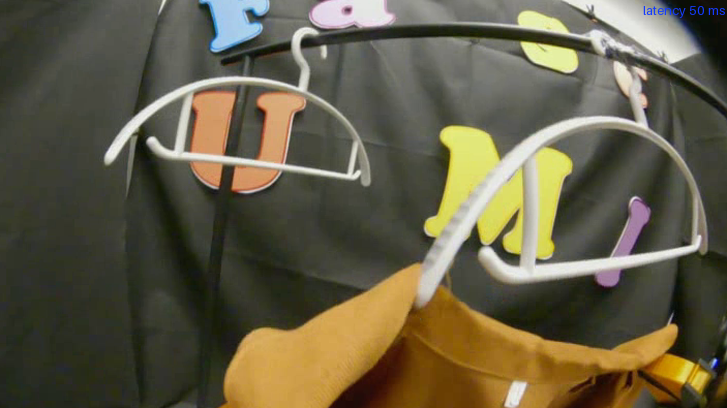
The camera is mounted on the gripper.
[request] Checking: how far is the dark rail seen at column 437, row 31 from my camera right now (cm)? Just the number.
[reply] 24.4
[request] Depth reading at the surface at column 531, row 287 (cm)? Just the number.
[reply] 72.4
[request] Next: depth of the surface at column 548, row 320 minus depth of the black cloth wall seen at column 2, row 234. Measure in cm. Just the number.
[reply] 33.6
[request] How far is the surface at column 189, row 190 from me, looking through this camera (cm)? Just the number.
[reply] 72.8
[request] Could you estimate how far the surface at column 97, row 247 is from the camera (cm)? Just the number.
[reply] 63.2
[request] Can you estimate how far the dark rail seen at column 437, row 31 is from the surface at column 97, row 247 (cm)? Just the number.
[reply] 87.9
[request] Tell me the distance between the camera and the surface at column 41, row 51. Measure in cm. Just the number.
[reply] 41.0
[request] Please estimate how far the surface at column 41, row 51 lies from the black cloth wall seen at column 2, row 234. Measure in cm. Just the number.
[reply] 51.5
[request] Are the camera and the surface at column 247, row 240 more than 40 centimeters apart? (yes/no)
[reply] Yes
